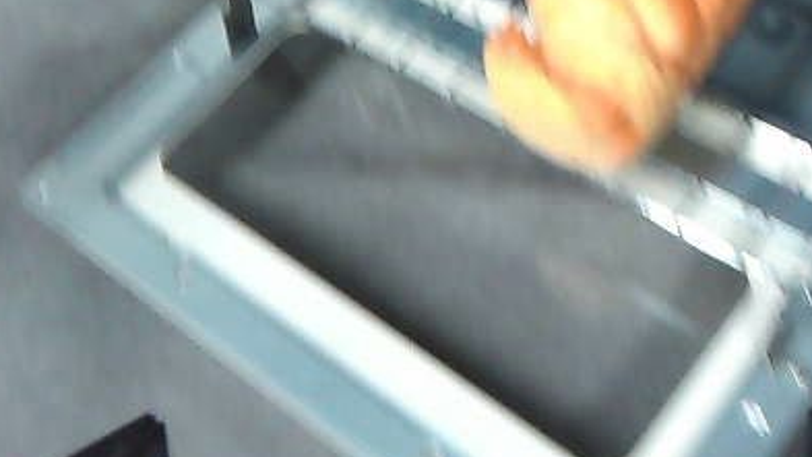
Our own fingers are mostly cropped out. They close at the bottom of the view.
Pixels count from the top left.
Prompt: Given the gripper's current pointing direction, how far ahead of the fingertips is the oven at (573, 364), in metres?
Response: 0.204 m.

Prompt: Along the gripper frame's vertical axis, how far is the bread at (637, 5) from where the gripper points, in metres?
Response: Up by 0.032 m.

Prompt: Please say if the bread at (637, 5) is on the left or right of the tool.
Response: Right.

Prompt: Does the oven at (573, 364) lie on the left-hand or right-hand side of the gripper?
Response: Right.

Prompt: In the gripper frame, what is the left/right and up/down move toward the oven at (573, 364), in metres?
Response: Right by 0.033 m / down by 0.107 m.

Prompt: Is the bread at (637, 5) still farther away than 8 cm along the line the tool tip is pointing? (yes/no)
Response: Yes.

